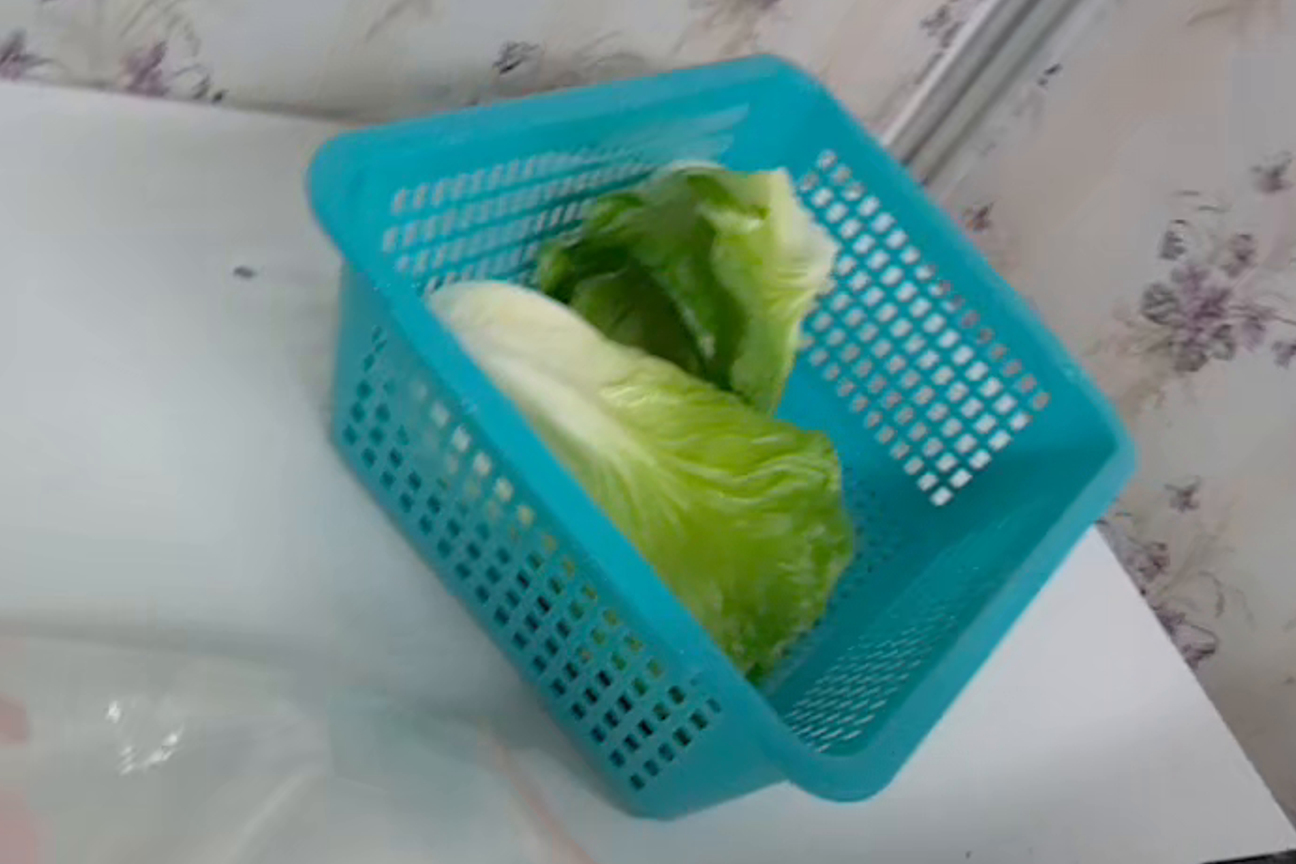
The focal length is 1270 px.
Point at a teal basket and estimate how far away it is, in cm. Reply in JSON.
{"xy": [981, 447], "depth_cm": 65.0}
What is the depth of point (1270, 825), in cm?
71.1
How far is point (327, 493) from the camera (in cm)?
47.1
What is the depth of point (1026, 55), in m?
0.849
